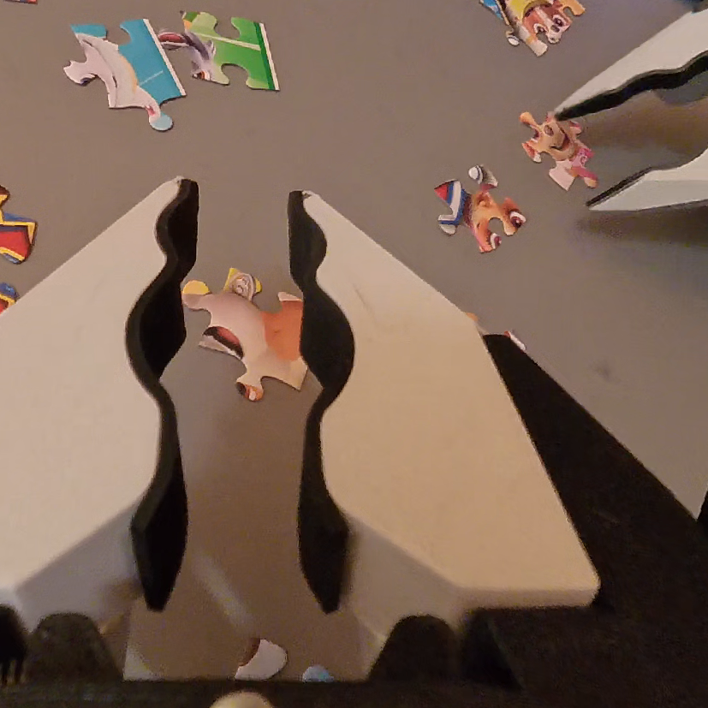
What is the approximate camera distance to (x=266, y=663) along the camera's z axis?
0.664 feet

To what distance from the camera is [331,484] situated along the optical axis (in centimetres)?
7.6

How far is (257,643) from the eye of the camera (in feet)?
0.66

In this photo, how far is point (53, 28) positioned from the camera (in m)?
0.23

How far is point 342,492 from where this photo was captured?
76 mm
